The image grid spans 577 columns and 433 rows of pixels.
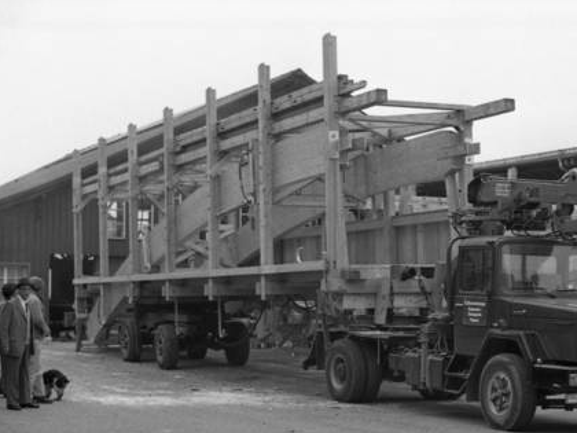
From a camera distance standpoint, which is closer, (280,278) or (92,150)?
(280,278)

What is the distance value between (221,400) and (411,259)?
11.5 ft

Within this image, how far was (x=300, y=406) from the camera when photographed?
14141 mm

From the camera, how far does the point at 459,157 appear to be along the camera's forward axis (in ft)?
48.4

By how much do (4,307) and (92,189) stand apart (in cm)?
1106

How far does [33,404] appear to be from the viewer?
13.6 metres

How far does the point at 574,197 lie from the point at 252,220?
308 inches

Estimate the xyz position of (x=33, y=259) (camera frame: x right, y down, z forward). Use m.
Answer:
(-8.27, 1.39, 35.14)

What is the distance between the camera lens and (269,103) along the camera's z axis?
54.7 feet

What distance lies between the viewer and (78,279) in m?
25.1

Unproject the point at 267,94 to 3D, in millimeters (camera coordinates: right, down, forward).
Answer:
(-331, -1910, 16763)

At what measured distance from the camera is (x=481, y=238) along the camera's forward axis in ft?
40.2

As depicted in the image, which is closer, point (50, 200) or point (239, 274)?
point (239, 274)

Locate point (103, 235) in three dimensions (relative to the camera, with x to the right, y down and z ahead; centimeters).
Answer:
(-412, 43, 2409)

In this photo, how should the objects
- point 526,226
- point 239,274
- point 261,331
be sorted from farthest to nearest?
point 261,331, point 239,274, point 526,226

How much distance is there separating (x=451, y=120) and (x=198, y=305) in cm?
838

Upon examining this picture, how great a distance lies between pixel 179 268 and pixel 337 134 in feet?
26.2

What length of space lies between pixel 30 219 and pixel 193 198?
16773 mm

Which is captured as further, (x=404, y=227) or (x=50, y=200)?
(x=50, y=200)

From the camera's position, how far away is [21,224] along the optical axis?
35.0 meters

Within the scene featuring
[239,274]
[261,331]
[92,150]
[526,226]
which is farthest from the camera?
[92,150]

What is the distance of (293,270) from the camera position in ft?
51.6

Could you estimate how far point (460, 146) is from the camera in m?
14.7
